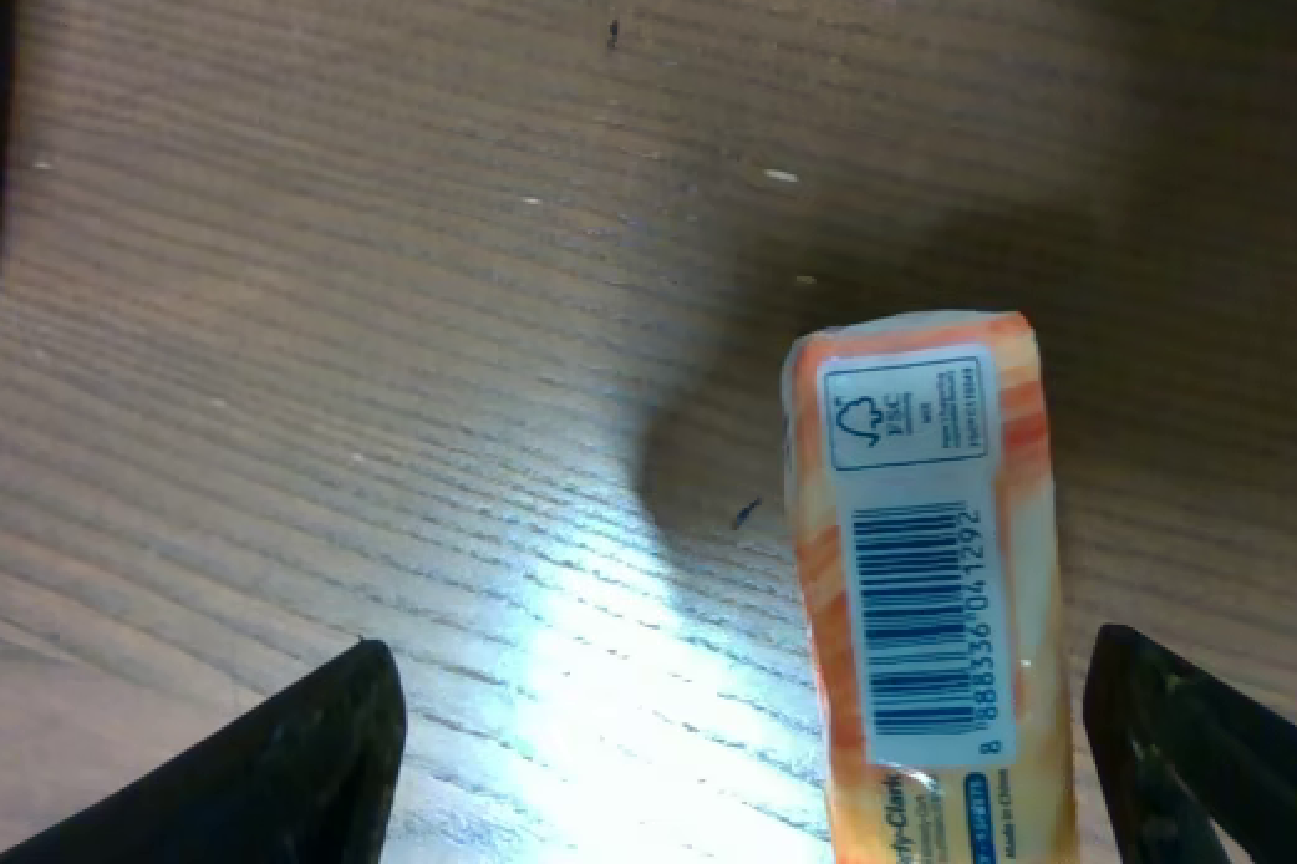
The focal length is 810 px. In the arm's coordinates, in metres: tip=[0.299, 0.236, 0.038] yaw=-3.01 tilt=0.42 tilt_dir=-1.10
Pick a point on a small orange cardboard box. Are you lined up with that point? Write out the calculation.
Small orange cardboard box: pixel (927, 591)
Where the gripper would land: (769, 600)
Offset right in the picture: about 0.022 m
Offset up in the picture: about 0.016 m
Picture right, in the arm's axes = (cos(yaw), sin(yaw)) = (cos(-3.01), sin(-3.01)) = (-0.991, -0.131)
Picture up, in the arm's axes = (-sin(yaw), cos(yaw)) = (0.131, -0.991)
Move = offset right * picture right + offset up * picture up = 0.022 * (-0.991, -0.131) + 0.016 * (0.131, -0.991) = (-0.020, -0.019) m
Target = tip + move = (0.299, 0.236) + (-0.020, -0.019) = (0.279, 0.217) m
Length of the move = sqrt((-0.020)^2 + (-0.019)^2) = 0.028 m
Lined up (within 0.02 m)? 0.028 >= 0.02, so no
